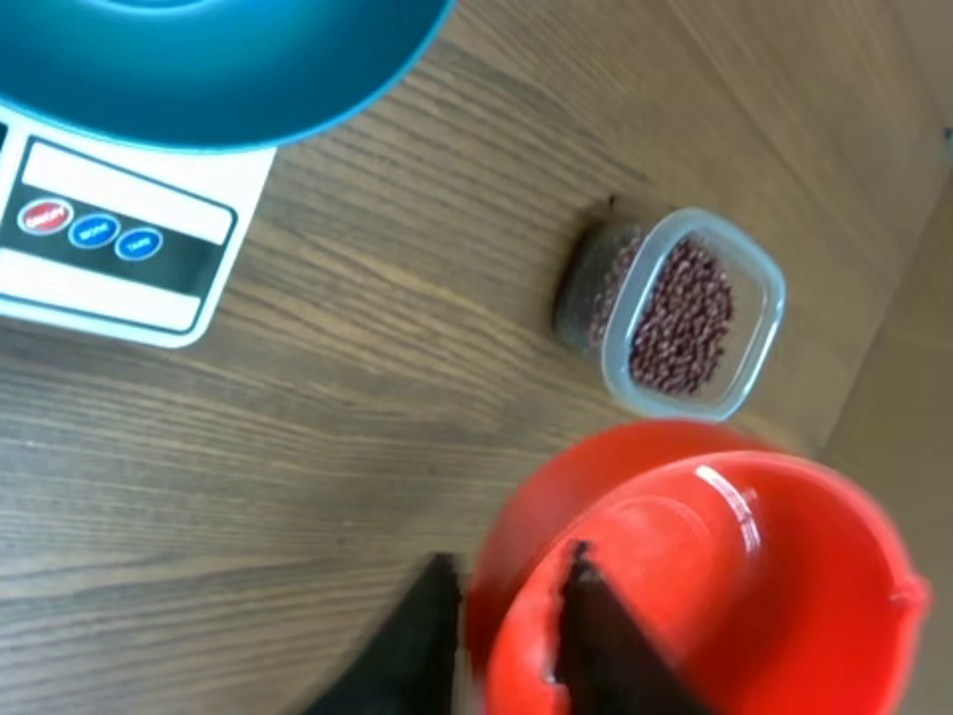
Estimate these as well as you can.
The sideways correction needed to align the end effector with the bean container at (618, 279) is five centimetres right.
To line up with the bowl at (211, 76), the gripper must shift left.
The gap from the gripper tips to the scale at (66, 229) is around twenty-one centimetres.
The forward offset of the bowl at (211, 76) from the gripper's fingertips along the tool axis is fourteen centimetres.
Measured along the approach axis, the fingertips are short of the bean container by twenty-seven centimetres.
